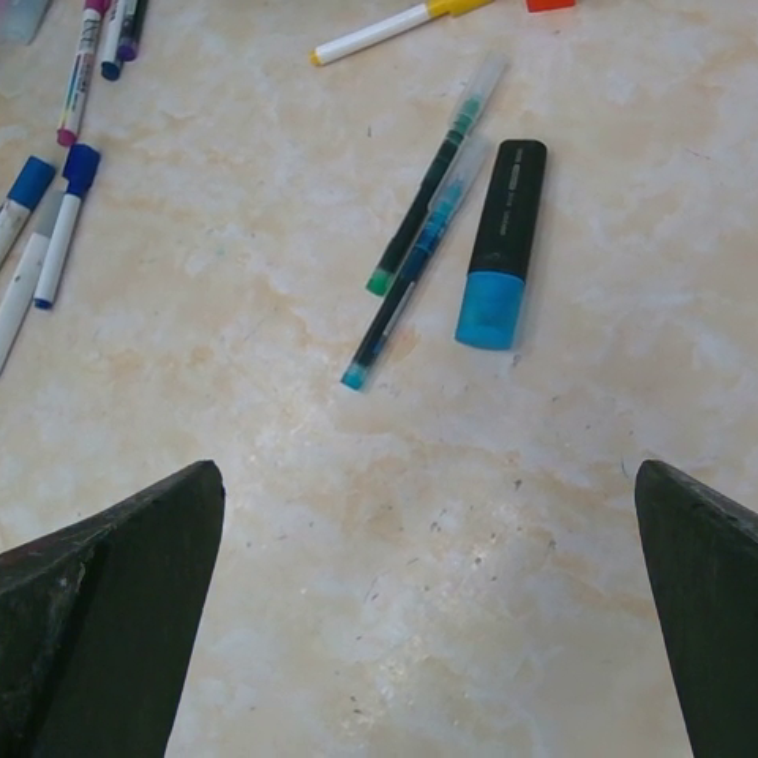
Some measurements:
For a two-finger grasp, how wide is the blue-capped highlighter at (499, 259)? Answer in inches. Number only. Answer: 1.0
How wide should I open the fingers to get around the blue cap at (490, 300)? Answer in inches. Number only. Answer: 1.0
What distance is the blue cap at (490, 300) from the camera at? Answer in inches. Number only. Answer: 12.1
